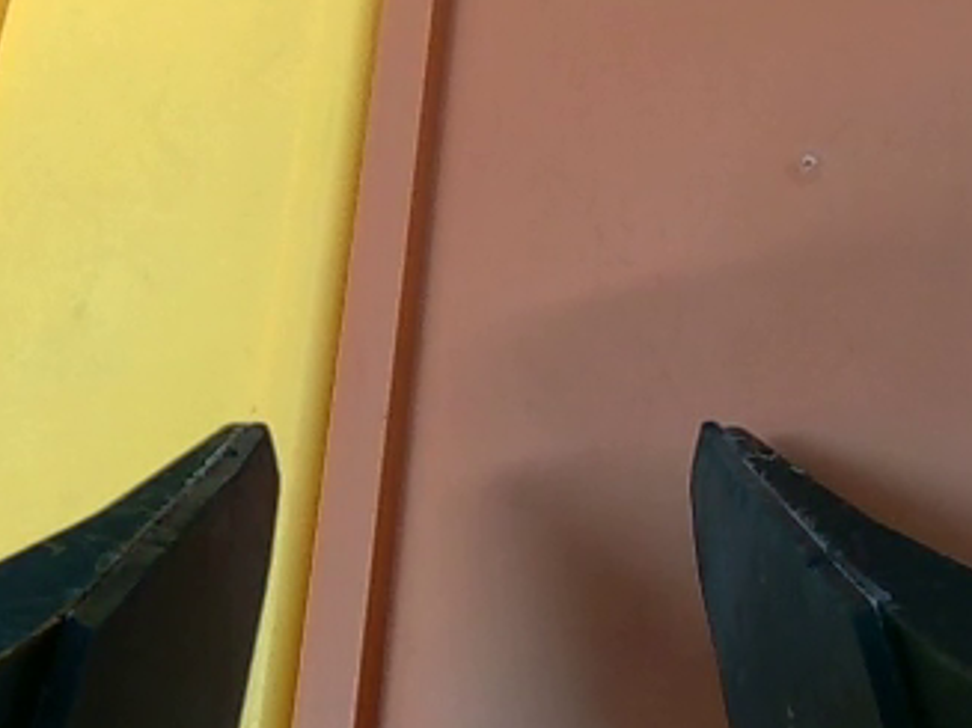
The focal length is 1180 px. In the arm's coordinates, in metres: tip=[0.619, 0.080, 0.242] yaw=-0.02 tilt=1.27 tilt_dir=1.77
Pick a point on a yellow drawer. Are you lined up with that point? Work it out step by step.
Yellow drawer: at (123, 260)
Going straight down, the gripper lands at: (620, 490)
Error right in the picture ≈ -0.122 m
Error up in the picture ≈ 0.064 m
Picture right, in the arm's axes = (cos(yaw), sin(yaw)) = (cos(-0.02), sin(-0.02)) = (1.000, -0.020)
Picture up, in the arm's axes = (-sin(yaw), cos(yaw)) = (0.020, 1.000)
Move = error right × picture right + error up × picture up = -0.122 × (1.000, -0.020) + 0.064 × (0.020, 1.000) = (-0.121, 0.066) m
New position = tip + move = (0.619, 0.080) + (-0.121, 0.066) = (0.498, 0.146) m
Length of the move = √((-0.121)² + 0.066²) = 0.138 m
Lined up (within 0.02 m)? 0.138 ≥ 0.02, so no
